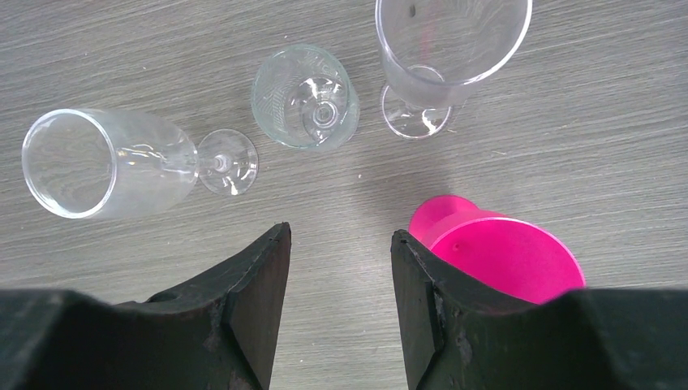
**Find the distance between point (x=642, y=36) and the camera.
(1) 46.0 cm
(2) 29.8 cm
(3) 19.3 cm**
(2)

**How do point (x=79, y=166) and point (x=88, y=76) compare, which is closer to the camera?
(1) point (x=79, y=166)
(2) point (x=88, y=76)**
(1)

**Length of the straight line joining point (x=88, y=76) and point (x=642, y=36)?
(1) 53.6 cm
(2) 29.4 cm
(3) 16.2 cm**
(1)

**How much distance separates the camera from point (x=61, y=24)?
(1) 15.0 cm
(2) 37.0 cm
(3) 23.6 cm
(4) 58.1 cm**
(2)

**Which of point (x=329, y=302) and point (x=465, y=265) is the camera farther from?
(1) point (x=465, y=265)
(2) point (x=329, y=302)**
(2)

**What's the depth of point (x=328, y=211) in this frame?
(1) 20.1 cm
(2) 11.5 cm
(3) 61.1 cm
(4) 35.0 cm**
(4)

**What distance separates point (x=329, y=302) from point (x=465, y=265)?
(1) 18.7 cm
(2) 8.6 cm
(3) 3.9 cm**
(1)

